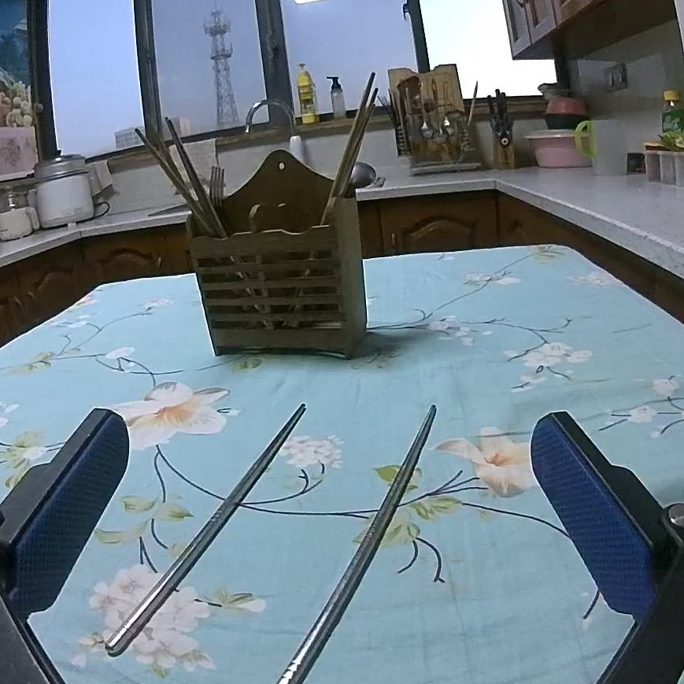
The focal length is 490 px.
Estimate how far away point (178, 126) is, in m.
2.218
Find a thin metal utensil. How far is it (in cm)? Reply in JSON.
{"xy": [345, 590], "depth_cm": 17.6}
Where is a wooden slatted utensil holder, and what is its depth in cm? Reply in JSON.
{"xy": [279, 284], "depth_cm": 42.8}
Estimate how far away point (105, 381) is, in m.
0.423
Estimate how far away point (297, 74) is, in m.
1.902
